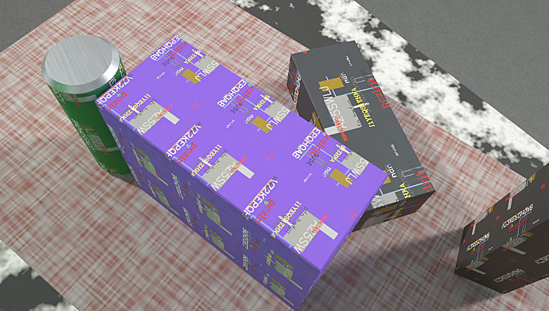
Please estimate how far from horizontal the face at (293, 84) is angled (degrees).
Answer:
90
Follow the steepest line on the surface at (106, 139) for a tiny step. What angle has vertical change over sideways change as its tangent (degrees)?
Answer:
90
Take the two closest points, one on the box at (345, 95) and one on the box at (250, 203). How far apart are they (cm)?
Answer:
0.8
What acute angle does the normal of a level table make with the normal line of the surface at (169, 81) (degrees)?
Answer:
0
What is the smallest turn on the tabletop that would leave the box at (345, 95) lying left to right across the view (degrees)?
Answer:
72
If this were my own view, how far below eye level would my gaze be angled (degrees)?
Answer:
61
